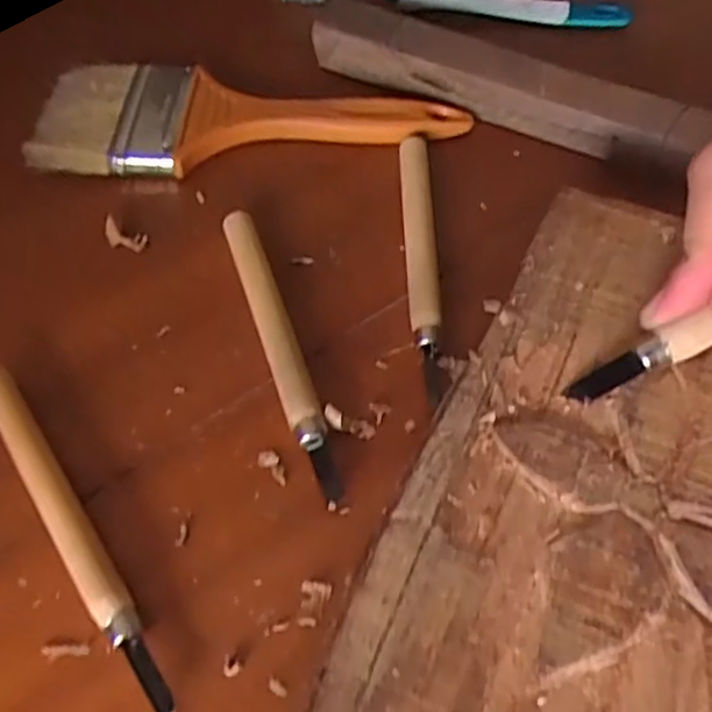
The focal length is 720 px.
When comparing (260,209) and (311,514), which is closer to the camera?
(311,514)

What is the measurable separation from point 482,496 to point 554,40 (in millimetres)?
284

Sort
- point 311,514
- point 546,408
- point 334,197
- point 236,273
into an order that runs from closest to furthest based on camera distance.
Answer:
1. point 546,408
2. point 311,514
3. point 236,273
4. point 334,197

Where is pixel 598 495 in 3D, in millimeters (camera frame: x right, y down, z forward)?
(62, 35, 183)

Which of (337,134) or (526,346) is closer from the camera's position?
(526,346)

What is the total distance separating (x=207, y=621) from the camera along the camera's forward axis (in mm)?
207

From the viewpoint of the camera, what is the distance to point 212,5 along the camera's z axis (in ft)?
1.45

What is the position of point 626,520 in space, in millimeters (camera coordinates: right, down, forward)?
(67, 41, 179)

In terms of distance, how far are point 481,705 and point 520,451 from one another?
0.06 metres

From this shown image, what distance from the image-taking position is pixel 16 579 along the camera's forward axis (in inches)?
8.43

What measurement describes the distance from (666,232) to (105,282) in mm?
205

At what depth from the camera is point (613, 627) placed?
0.541ft

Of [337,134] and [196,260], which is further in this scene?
[337,134]

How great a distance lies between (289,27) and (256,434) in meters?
0.27

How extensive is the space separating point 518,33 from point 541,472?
0.28 meters

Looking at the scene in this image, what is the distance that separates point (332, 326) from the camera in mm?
265

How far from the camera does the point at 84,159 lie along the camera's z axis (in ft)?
1.01

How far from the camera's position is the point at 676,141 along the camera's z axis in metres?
0.29

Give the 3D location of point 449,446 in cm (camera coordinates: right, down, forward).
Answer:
(2.5, 2.4, 19.2)

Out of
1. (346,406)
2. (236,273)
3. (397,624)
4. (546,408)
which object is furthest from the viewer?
(236,273)

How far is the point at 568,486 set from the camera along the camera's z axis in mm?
184

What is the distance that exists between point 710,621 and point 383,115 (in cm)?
23.8

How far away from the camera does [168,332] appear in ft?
0.87
